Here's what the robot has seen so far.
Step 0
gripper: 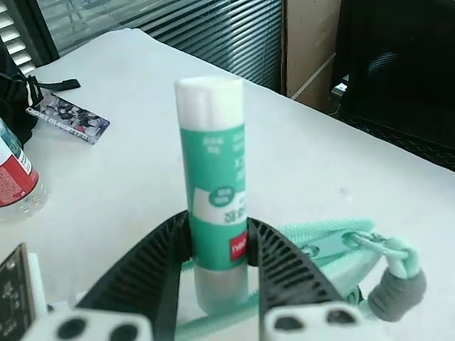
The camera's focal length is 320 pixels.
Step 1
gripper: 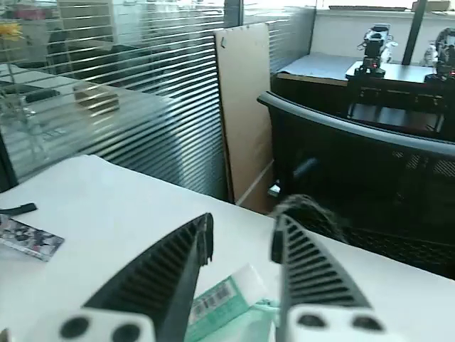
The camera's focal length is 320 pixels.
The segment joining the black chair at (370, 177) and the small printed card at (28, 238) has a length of 54.3cm.
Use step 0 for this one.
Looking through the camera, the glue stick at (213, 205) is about 11.6cm away.
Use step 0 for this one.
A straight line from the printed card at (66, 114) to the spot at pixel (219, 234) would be 40.9cm long.
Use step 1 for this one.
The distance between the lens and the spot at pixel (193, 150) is 111.0cm.
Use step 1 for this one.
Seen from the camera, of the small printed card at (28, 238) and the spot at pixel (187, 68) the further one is the spot at pixel (187, 68).
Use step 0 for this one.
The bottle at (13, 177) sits 32.9cm from the camera.
